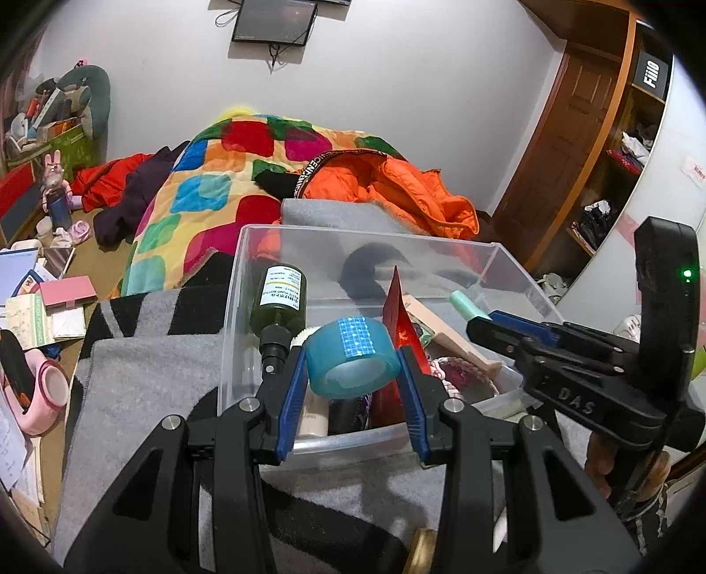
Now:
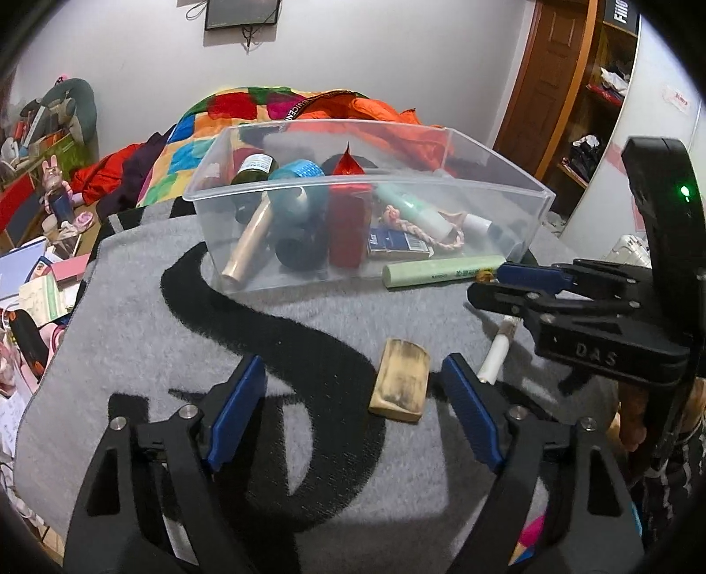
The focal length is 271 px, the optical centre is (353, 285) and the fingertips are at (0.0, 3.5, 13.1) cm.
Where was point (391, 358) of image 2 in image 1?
[423, 545]
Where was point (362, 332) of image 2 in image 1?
[396, 515]
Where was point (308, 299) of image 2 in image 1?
[347, 484]
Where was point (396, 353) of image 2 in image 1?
[427, 540]
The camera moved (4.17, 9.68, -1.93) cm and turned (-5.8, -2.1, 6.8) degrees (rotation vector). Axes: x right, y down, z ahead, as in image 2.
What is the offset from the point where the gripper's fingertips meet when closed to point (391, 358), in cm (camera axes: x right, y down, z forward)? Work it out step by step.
In image 1: (423, 545)
Lens distortion: too large to triangulate
Depth by eye ~ 12.6 cm
Right of the camera ~ 1.9 cm
Down from the camera ~ 3.5 cm
Offset = (right, down, depth) - fingertips = (1.9, 3.5, 12.6) - (0.0, 3.5, 13.1) = (1.9, 0.0, -0.5) cm
If I closed now, would that point be between the fingertips? yes
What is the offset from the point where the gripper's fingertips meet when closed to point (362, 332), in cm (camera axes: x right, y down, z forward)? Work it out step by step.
In image 1: (396, 515)
Lens distortion: too large to triangulate
Depth by eye ~ 14.9 cm
Right of the camera = (x - centre x) * depth / focal length = (362 - 353) * 14.9 / 271 = 0.5 cm
Down from the camera = (y - centre y) * depth / focal length = (332 - 285) * 14.9 / 271 = 2.6 cm
Offset = (right, down, depth) - fingertips = (0.5, 2.6, 14.9) - (0.0, 3.5, 13.1) = (0.5, -0.9, 1.8) cm
If I closed now, would that point be between the fingertips? no
